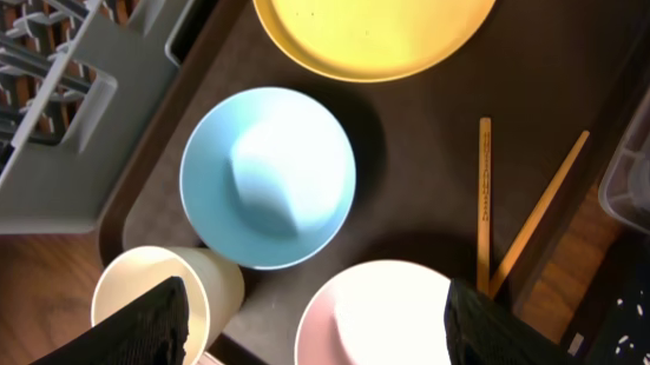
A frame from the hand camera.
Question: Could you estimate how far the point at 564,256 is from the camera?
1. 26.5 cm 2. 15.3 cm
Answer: 1

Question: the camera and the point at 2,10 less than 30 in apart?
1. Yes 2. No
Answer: 1

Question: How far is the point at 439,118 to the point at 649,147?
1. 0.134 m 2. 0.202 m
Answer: 1

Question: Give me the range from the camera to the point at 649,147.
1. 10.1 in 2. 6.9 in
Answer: 1

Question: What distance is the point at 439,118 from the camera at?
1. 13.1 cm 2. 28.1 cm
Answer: 2

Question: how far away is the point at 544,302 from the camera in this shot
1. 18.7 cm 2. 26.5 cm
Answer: 2

